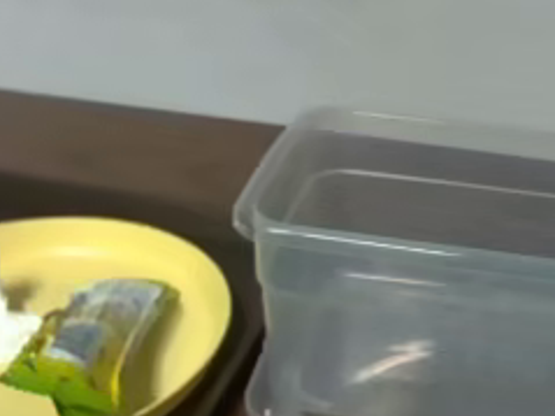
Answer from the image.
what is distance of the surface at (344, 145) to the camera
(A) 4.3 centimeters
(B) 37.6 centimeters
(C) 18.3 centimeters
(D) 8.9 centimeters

B

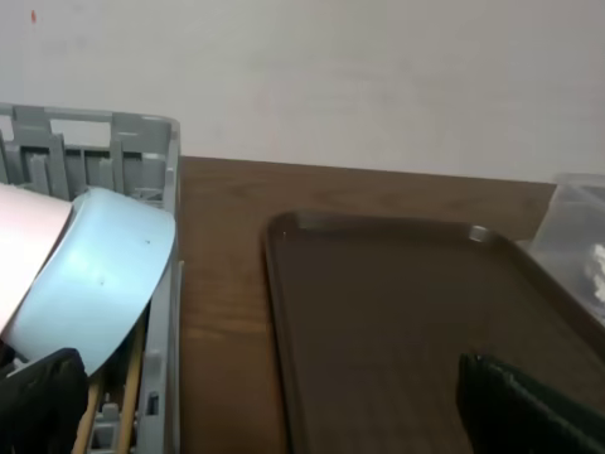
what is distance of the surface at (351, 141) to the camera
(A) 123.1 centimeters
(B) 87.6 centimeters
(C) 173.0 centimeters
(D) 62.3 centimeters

D

